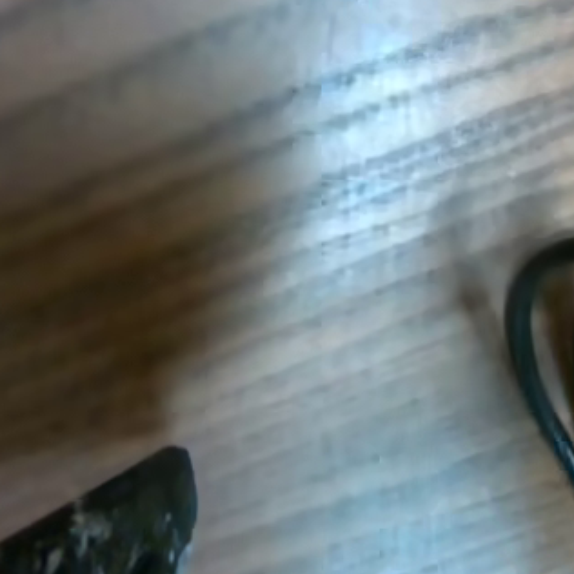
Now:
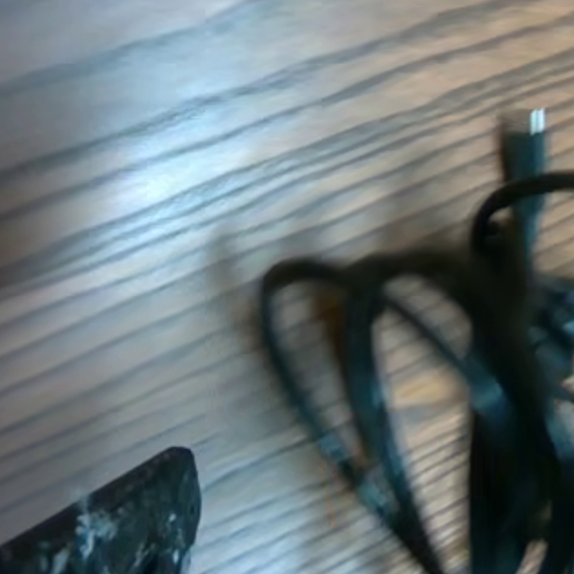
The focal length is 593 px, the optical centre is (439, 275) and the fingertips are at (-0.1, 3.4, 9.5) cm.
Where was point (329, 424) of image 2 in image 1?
[558, 419]
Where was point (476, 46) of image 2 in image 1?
out of view
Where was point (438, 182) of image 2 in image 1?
out of view
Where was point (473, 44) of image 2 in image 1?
out of view
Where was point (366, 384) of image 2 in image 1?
out of view
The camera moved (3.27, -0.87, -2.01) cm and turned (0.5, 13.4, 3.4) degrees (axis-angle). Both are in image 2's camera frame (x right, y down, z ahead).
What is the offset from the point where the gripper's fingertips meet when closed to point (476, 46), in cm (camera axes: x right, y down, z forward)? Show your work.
In image 1: out of view, so can't triangulate
Depth ≈ 17.2 cm
Right of the camera = (x - centre x) · depth / focal length = (476 - 439) · 17.2 / 593 = 1.1 cm
Down from the camera = (y - centre y) · depth / focal length = (46 - 275) · 17.2 / 593 = -6.6 cm
Offset = (right, down, depth) - fingertips = (1.1, -6.6, 17.2) - (-0.1, 3.4, 9.5) = (1.2, -10.0, 7.7) cm
Between the fingers? no
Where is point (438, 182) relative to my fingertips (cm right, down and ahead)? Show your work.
In image 1: out of view, so can't triangulate
Depth ≈ 17.1 cm
Right of the camera = (x - centre x) · depth / focal length = (438 - 439) · 17.1 / 593 = 0.0 cm
Down from the camera = (y - centre y) · depth / focal length = (182 - 275) · 17.1 / 593 = -2.7 cm
Offset = (right, down, depth) - fingertips = (0.0, -2.7, 17.1) - (-0.1, 3.4, 9.5) = (0.1, -6.1, 7.6) cm
Between the fingers? no
